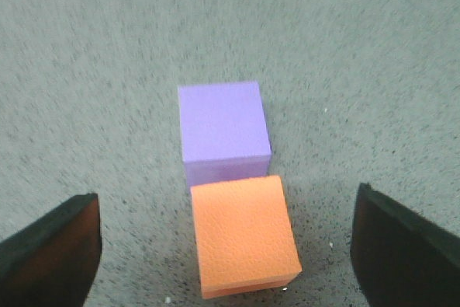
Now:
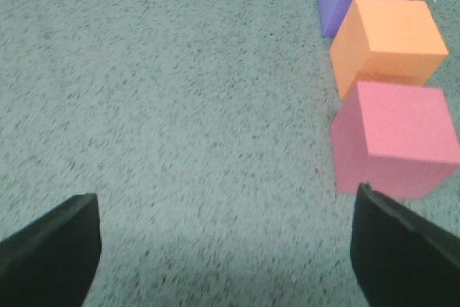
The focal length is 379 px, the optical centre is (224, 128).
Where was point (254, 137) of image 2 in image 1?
out of view
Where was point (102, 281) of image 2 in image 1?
out of view
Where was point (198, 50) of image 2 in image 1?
hidden
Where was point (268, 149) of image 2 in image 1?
out of view
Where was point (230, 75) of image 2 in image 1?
hidden
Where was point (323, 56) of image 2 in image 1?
[184, 226]
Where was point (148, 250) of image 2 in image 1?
out of view
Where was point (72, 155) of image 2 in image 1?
out of view
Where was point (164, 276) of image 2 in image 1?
out of view
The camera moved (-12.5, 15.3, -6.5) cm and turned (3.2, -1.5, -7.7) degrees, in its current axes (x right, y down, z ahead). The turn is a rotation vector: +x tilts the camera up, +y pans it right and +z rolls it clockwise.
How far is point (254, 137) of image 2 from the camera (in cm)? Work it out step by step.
In image 1: out of view, so can't triangulate
Depth by eye ≈ 29.8 cm
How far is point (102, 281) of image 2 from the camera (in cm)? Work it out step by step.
In image 1: out of view, so can't triangulate
Depth by eye ≈ 23.3 cm
